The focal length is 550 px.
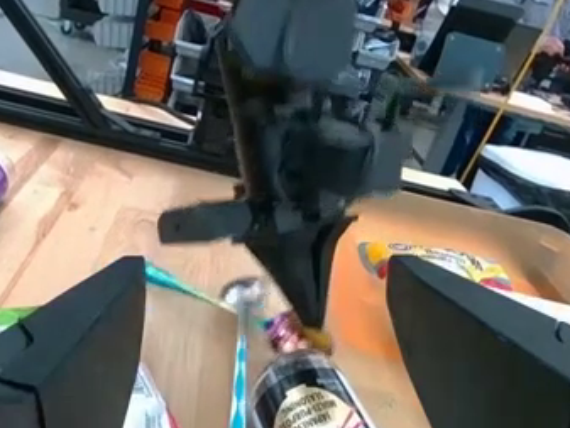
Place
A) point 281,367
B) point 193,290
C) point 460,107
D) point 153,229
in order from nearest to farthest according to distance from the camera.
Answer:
1. point 281,367
2. point 193,290
3. point 153,229
4. point 460,107

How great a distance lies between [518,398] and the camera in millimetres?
73

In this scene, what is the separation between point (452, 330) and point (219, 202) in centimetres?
23.3

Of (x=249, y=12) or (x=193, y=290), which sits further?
(x=193, y=290)

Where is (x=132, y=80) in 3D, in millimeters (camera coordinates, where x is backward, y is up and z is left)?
(-2526, 641, 732)

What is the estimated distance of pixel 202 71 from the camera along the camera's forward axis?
0.61m

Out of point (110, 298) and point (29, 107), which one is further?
point (29, 107)

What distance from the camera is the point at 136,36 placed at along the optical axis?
241.2 centimetres

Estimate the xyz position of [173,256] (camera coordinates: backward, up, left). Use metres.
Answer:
(-0.470, -0.037, 0.098)

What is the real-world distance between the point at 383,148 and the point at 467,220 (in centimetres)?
31.4

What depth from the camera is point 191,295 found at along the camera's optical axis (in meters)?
0.43

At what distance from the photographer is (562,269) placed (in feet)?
1.93

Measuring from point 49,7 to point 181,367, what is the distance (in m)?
3.89

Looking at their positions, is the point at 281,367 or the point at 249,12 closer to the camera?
the point at 249,12

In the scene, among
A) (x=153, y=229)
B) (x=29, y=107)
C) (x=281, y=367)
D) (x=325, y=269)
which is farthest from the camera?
(x=29, y=107)

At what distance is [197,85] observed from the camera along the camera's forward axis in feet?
2.07

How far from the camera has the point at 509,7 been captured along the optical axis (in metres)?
2.12

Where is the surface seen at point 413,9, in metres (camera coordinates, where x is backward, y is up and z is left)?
(-2.209, 0.815, -0.503)

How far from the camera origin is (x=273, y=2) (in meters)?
0.27

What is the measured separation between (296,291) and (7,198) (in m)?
0.28

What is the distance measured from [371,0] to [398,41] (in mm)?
201

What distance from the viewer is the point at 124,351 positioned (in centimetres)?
8.8
